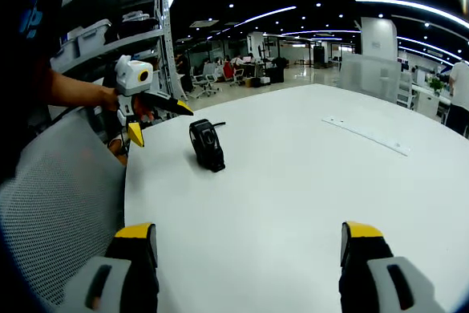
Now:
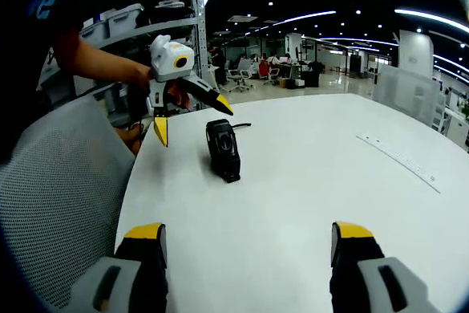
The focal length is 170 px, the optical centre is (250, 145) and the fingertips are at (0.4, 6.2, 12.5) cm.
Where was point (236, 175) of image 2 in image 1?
[222, 164]
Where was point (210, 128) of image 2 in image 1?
[193, 128]
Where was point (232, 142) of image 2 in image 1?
[214, 137]
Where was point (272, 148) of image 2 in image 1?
[248, 140]
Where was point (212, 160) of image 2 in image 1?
[198, 156]
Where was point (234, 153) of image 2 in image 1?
[217, 146]
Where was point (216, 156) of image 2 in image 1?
[201, 152]
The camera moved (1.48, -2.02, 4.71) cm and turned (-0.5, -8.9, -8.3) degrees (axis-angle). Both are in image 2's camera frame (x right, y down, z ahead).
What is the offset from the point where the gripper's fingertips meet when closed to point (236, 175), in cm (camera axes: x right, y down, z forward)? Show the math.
Same point in image 1: (222, 164)
Lens distortion: small
Corrected for the turn = (222, 164) rotated by (0.5, 8.9, 8.3) degrees = (246, 160)
Disparity in y = 160 - 175 = -15 px
Pixels from centre = 160 - 145 = 15 px
Depth = (focal length * move down - pixels from centre * move ahead) / disparity = (170 * (-2.02) - 15 * 4.71) / (-15) = (-343.4 - 70.65) / (-15) = -414.05 / (-15) = 27.6 cm
Right of the camera = (x - centre x) * depth / focal length = (236 - 250) * 27.6 / 170 = -2.3 cm
Down from the camera = (y - centre y) * depth / focal length = (175 - 145) * 27.6 / 170 = 4.9 cm
From the fingertips = (right, down, depth) - fingertips = (-2.3, 4.9, 27.6) - (0.4, 6.2, 12.5) = (-2.7, -1.3, 15.1) cm
Would closing now pinch that exact spot? no
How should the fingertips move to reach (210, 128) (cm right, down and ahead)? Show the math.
Same point in image 1: (193, 128)
Lens distortion: too large to triangulate
Estimated depth: about 28.3 cm
Right of the camera: about -6.8 cm
Down from the camera: about -2.9 cm
From the fingertips = (right, down, depth) - fingertips = (-6.8, -2.9, 28.3) - (0.4, 6.2, 12.5) = (-7.2, -9.1, 15.8) cm
Would closing now pinch that exact spot? no
